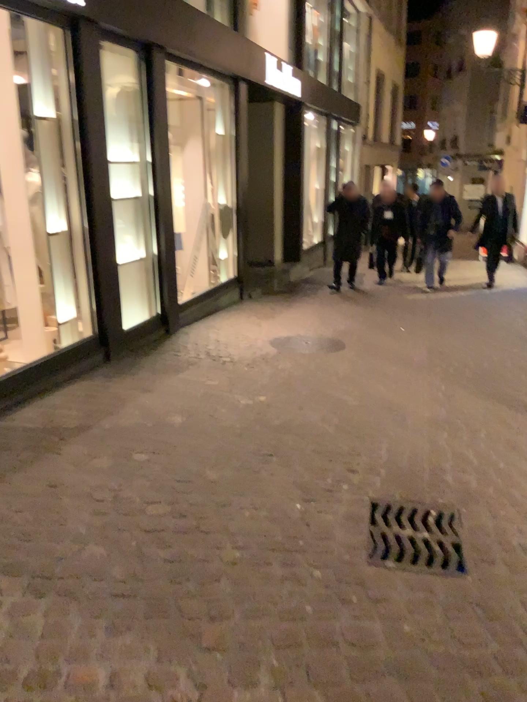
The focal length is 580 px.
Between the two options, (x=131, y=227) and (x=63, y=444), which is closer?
(x=63, y=444)

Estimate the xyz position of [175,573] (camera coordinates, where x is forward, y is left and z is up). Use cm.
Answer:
(209, 31, -83)

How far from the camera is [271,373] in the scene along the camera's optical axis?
4.44 m

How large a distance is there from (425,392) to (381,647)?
2.55m

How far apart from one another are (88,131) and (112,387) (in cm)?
189

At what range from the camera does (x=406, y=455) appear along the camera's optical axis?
10.2ft

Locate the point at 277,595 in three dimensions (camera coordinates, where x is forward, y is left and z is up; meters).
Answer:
(1.99, -0.05, -0.86)

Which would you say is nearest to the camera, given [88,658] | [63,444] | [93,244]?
[88,658]

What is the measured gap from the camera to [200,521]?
95.8 inches

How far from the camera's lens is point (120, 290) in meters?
4.76

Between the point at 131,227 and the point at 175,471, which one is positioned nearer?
the point at 175,471

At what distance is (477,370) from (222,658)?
11.8ft

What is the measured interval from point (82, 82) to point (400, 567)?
3.85m

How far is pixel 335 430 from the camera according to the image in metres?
3.41

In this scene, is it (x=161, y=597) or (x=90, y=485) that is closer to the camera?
(x=161, y=597)

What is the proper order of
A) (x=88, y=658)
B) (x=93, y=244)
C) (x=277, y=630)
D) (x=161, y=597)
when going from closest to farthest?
(x=88, y=658), (x=277, y=630), (x=161, y=597), (x=93, y=244)

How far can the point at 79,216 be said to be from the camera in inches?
173

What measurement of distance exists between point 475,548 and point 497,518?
0.91 feet

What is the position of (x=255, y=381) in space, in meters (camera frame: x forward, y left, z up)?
(4.25, 0.05, -0.28)

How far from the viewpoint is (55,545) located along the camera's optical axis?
2.23 metres

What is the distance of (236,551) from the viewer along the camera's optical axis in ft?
7.32

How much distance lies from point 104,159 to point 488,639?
3.94m

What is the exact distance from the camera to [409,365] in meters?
4.77
